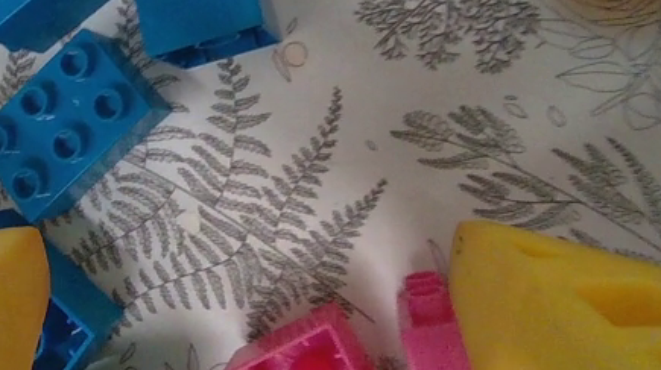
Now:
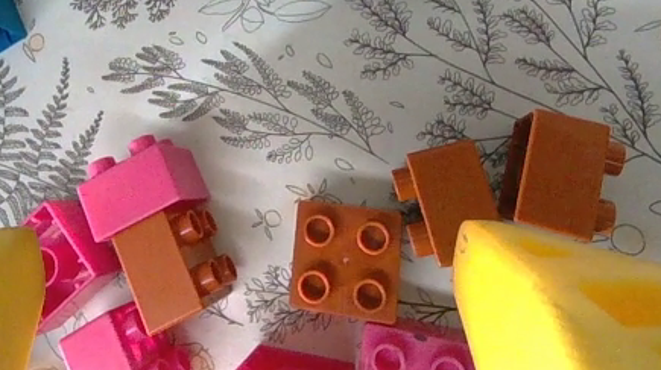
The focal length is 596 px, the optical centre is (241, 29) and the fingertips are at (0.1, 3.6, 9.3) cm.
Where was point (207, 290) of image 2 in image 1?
out of view
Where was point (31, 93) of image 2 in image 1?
[278, 124]
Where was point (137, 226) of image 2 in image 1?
out of view
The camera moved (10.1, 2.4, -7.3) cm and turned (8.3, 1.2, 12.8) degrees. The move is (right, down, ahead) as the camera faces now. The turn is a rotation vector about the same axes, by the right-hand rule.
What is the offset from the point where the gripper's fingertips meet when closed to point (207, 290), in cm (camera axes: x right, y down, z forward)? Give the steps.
Same point in image 1: out of view, so can't triangulate
Depth by eye ≈ 17.9 cm
Right of the camera = (x - centre x) * depth / focal length = (207 - 241) * 17.9 / 596 = -1.0 cm
Down from the camera = (y - centre y) * depth / focal length = (290 - 29) * 17.9 / 596 = 7.8 cm
Offset = (right, down, depth) - fingertips = (-1.0, 7.8, 17.9) - (0.1, 3.6, 9.3) = (-1.1, 4.2, 8.6) cm
If I closed now, would that point be between the fingertips? no
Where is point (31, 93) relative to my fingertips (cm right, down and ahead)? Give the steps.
Same point in image 1: (278, 124)
Lens distortion: small
With the camera's turn undone = (278, 124) rotated by (-8.3, -1.2, -12.8) degrees = (297, 205)
Parallax in x = 297 - 31 = 266 px
Pixels from centre = 297 - 241 = 56 px
Depth = (focal length * move right - pixels from centre * move ahead) / parallax = (596 * 10.1 - 56 * (-7.3)) / 266 = (6019.6 - (-408.8)) / 266 = 6428.4 / 266 = 24.2 cm
Right of the camera = (x - centre x) * depth / focal length = (31 - 241) * 24.2 / 596 = -8.5 cm
Down from the camera = (y - centre y) * depth / focal length = (93 - 29) * 24.2 / 596 = 2.6 cm
Offset = (right, down, depth) - fingertips = (-8.5, 2.6, 24.2) - (0.1, 3.6, 9.3) = (-8.6, -1.0, 14.9) cm
If I closed now, would that point be between the fingertips? no
